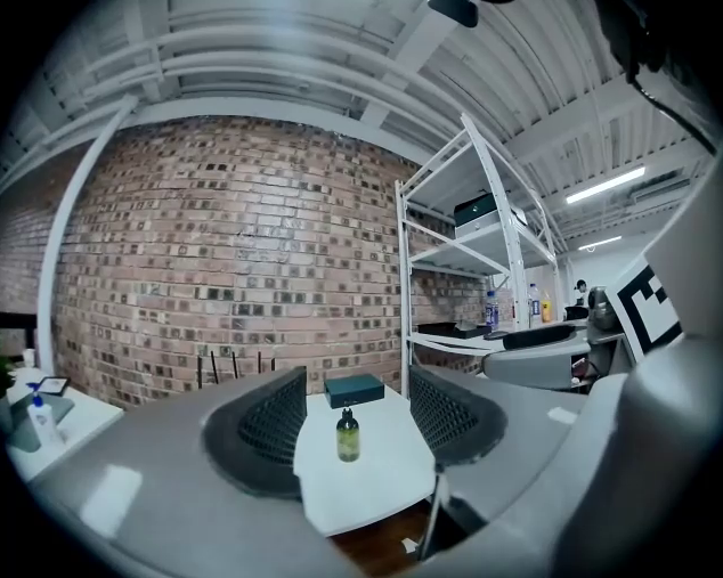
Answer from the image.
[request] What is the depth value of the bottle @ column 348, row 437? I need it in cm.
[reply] about 34.5 centimetres
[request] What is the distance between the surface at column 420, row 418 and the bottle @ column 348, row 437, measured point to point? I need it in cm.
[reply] about 39.6 centimetres
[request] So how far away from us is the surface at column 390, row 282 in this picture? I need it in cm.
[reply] about 96.0 centimetres
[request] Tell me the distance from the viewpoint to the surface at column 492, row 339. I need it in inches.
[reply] about 22.0 inches
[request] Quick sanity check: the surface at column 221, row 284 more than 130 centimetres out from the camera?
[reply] no
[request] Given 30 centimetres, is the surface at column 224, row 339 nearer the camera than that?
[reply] no
